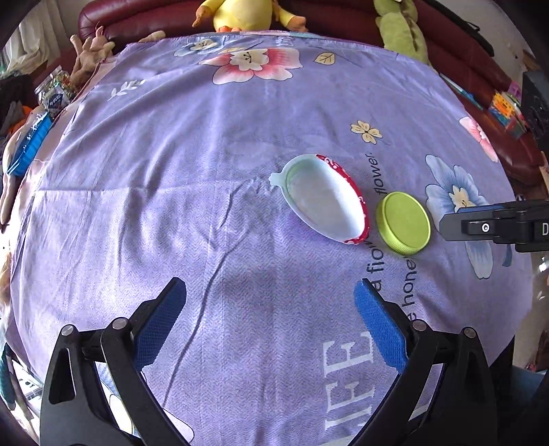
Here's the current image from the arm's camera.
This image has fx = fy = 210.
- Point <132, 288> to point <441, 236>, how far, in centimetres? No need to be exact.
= 27
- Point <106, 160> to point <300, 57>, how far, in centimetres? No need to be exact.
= 34
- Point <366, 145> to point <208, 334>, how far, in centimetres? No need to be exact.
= 23
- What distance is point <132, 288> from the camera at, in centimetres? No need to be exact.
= 13
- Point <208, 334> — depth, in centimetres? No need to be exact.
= 12
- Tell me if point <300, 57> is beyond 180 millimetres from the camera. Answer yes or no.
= Yes
